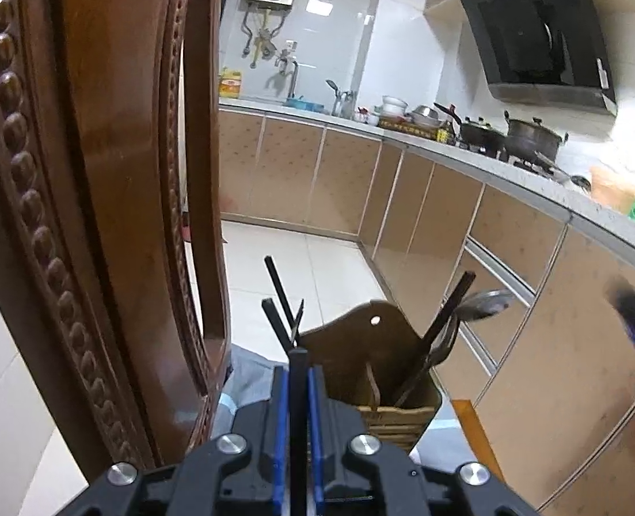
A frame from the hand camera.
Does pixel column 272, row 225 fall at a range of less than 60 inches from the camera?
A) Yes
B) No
B)
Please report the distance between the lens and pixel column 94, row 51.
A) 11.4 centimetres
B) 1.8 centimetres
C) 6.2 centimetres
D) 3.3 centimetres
A)
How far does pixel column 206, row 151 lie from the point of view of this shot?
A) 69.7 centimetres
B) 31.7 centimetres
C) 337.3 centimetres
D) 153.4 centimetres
B)
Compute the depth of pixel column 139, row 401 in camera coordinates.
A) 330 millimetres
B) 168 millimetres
B)
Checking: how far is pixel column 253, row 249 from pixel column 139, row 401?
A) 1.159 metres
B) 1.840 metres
B)
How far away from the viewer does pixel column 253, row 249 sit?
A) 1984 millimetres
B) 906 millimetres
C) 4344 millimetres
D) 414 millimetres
A)
